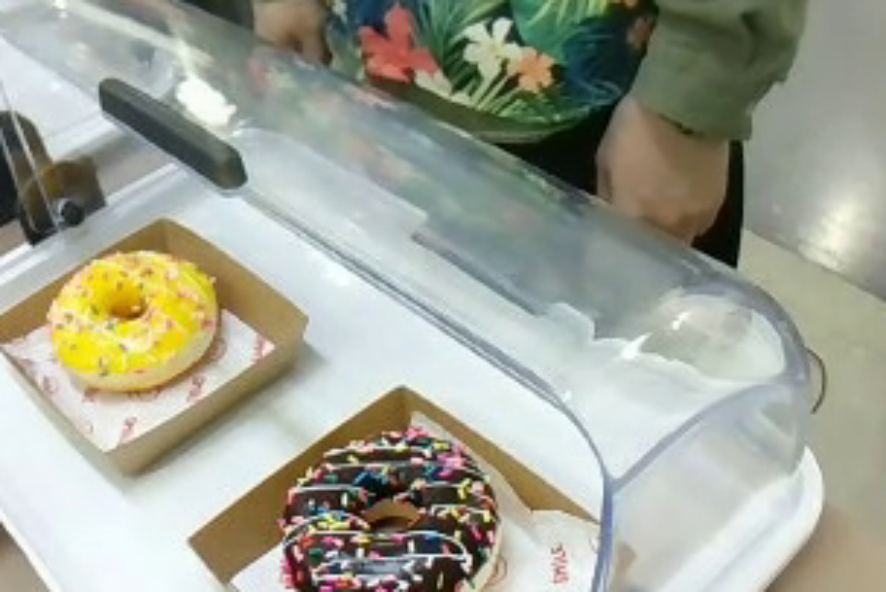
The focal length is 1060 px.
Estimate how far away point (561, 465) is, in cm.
48.1
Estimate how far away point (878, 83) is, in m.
2.171
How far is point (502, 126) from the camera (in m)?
0.731
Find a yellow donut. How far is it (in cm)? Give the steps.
Location: (138, 316)
Edge pixels: (48, 320), (217, 320)
Apparent size = 217 - 48 = 169 px
True size ≈ 9.4 cm
Distance from the camera = focal length · true size / apparent size = 1060 · 9.4 / 169 = 59.0 cm
